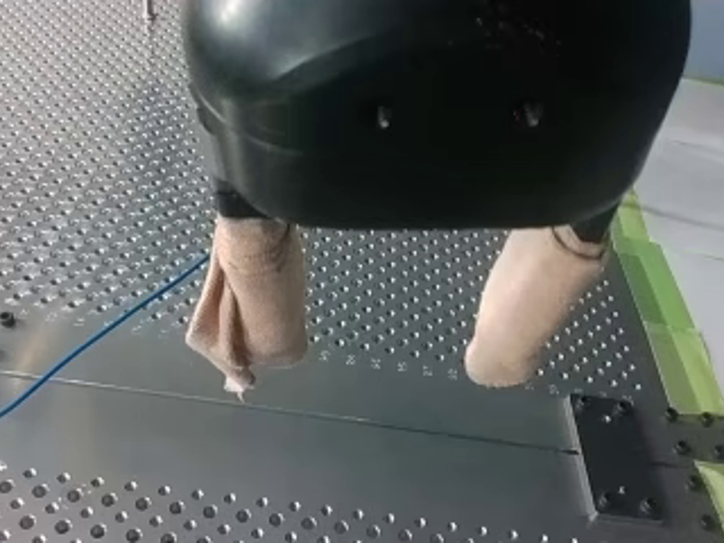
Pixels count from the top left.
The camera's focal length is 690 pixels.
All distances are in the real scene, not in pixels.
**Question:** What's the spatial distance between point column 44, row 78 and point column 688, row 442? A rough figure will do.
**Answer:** 70 centimeters

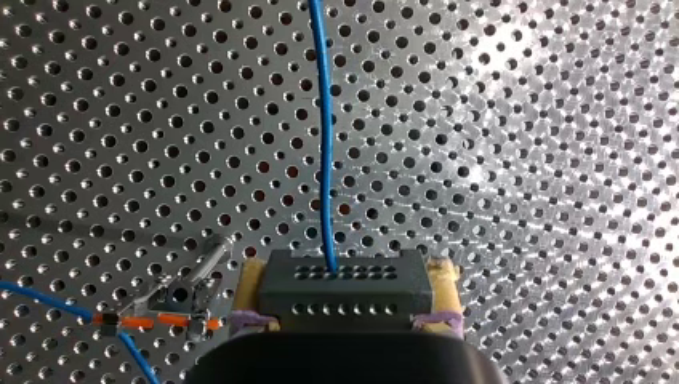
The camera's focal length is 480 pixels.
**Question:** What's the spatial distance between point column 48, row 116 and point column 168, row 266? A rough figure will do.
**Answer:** 12 centimeters

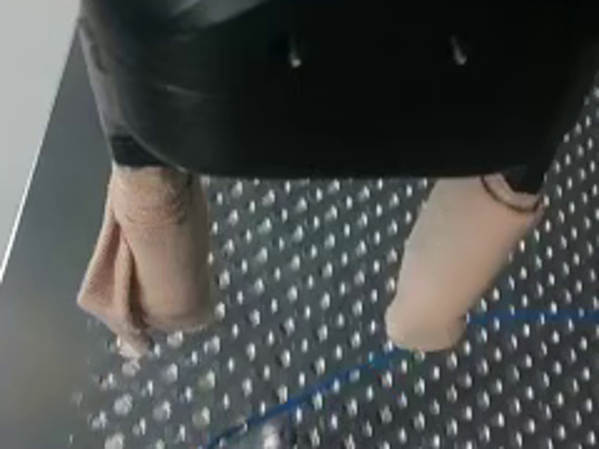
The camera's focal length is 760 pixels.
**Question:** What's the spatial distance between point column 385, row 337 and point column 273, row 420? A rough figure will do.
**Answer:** 9 centimeters

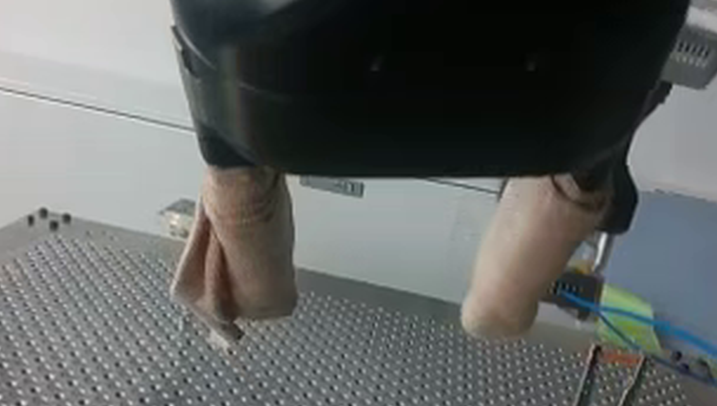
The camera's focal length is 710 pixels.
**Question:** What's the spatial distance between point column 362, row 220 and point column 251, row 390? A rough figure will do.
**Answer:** 68 centimeters

